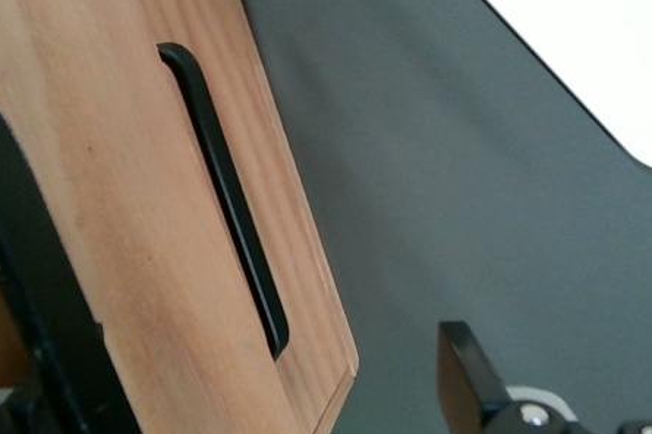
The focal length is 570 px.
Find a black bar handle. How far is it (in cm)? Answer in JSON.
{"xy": [179, 57], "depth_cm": 25.5}
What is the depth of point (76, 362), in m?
0.112
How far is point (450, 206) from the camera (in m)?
0.359
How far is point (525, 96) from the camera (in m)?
0.322
